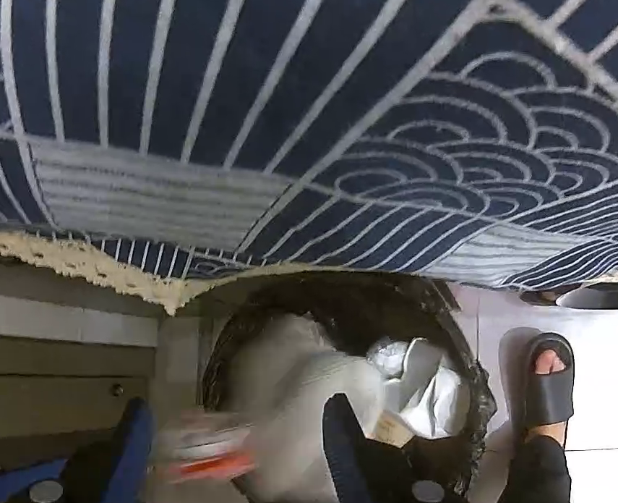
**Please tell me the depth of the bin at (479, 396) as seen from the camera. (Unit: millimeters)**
316

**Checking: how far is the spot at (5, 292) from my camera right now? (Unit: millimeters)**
685

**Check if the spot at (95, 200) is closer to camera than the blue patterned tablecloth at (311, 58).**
No.

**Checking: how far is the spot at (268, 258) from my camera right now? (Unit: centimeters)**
18.2

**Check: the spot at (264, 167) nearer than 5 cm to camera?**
No.

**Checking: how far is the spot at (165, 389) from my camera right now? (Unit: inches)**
40.6

